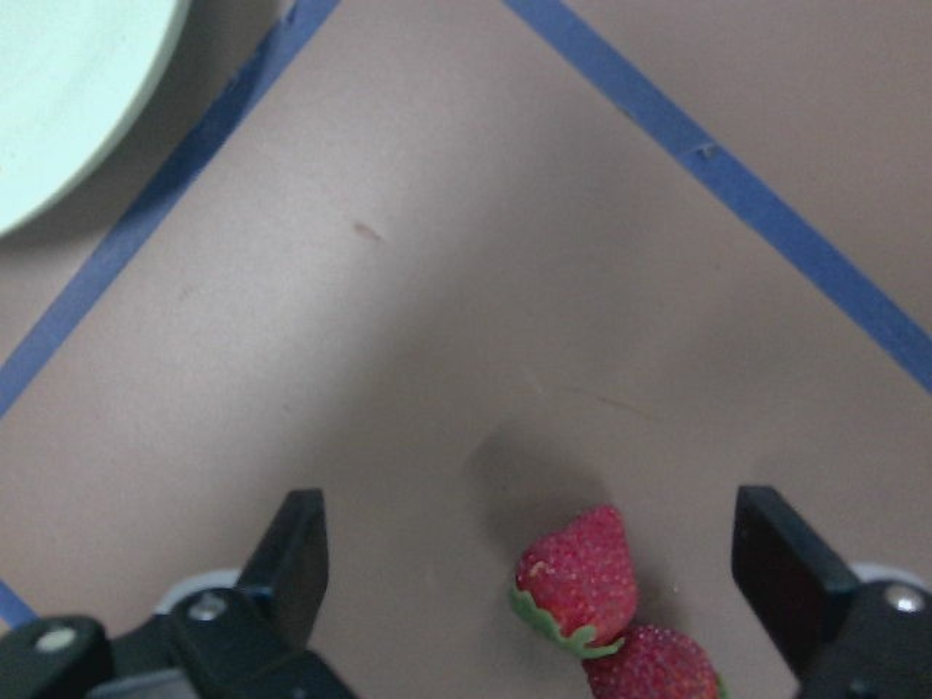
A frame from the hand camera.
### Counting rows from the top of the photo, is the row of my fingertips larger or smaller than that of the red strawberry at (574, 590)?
smaller

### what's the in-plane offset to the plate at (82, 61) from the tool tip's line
left by 11.6cm, up by 10.7cm

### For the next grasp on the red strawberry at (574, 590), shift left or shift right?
right

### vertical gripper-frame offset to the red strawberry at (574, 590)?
down by 1.8cm

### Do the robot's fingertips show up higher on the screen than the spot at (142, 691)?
yes

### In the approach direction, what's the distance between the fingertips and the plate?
3.8cm

